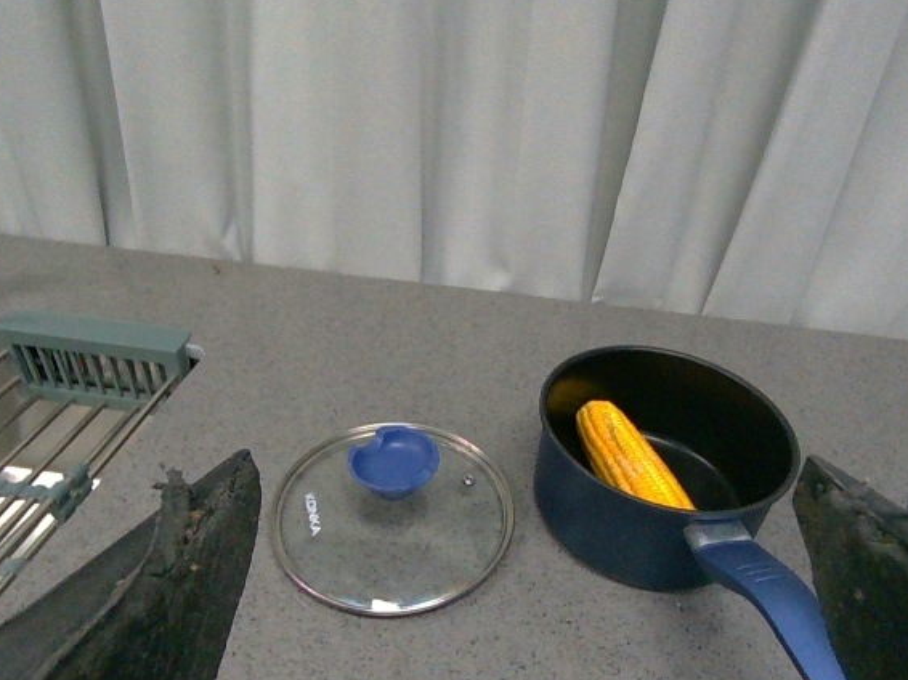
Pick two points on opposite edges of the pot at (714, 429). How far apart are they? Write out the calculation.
Physical size ≈ 12.5 cm
Opposite edges: (685, 589), (791, 429)
Size in pixels = √((791 - 685)² + (589 - 429)²) = 192 px
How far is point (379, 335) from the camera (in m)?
0.65
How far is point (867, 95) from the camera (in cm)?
56.8
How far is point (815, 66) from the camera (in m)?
0.55
